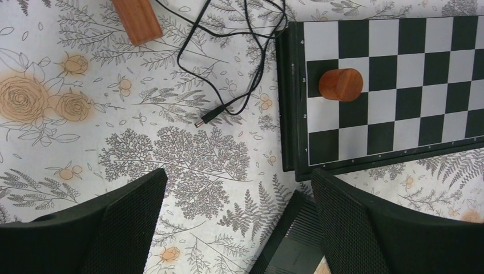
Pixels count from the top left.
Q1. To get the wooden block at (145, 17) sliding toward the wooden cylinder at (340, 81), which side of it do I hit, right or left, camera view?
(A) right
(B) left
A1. (B) left

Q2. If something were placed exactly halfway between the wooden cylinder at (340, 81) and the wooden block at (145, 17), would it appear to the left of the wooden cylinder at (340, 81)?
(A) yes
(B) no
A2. (A) yes

